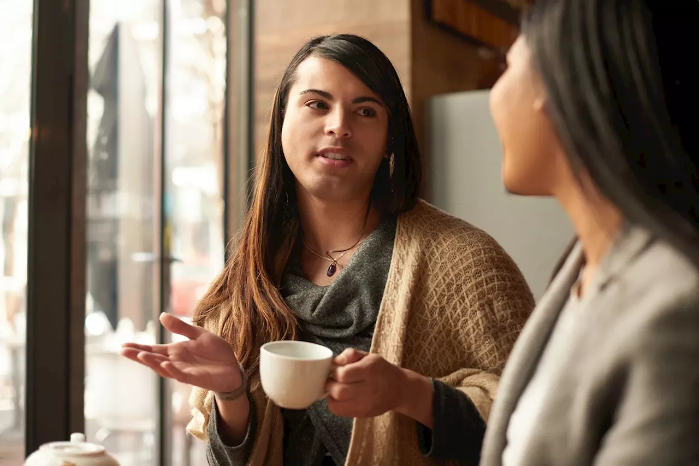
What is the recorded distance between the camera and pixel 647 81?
536 mm

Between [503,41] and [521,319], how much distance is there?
2.56 m

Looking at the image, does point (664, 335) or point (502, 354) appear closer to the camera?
point (664, 335)

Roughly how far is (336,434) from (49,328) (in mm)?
1031

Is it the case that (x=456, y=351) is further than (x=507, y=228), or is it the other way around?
(x=507, y=228)

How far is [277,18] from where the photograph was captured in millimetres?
2947

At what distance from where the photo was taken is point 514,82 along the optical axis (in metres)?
0.62

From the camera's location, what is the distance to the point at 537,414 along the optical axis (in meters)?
0.57

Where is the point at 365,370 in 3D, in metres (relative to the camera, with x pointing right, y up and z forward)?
(0.02, -0.17, 0.91)

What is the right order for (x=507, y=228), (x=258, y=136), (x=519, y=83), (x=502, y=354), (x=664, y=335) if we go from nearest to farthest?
(x=664, y=335) → (x=519, y=83) → (x=502, y=354) → (x=507, y=228) → (x=258, y=136)

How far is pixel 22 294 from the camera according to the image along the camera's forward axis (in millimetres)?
1865

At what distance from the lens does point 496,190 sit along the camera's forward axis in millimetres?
2580

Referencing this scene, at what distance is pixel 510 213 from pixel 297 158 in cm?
144

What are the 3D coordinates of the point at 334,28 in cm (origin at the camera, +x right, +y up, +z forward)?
(-6, 81, 284)

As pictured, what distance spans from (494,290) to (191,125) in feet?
6.27

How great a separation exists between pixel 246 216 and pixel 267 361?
2.05 feet

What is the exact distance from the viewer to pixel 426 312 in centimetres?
122

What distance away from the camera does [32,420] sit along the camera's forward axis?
6.12ft

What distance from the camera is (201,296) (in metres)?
1.44

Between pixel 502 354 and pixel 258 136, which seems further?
pixel 258 136

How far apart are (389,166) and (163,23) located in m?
1.62

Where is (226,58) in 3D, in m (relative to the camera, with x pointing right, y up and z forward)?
(-0.52, 0.73, 3.02)

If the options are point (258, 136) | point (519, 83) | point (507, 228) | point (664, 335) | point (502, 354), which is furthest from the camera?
point (258, 136)
